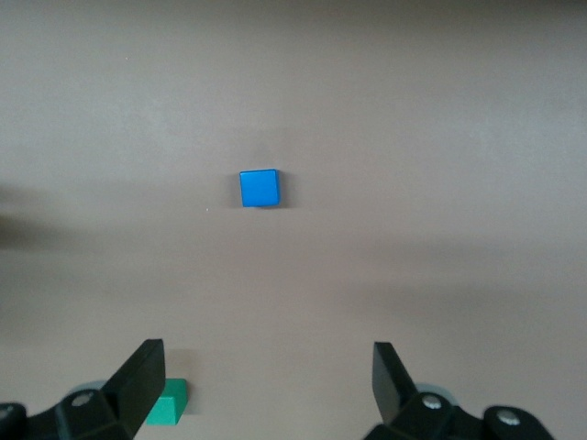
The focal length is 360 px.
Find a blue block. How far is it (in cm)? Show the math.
Position in the image: (260, 183)
Edge pixels: (258, 169), (261, 206)
Size in pixels = √((261 − 258)² + (206 − 169)²) = 37 px
True size ≈ 5.0 cm
Depth = focal length × true size ÷ size in pixels = 360 × 5.0 ÷ 37 = 48.6 cm
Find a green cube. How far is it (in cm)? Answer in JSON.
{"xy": [168, 410], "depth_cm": 55.2}
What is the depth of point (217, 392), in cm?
59.2
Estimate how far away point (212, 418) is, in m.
0.600
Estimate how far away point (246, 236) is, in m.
0.550
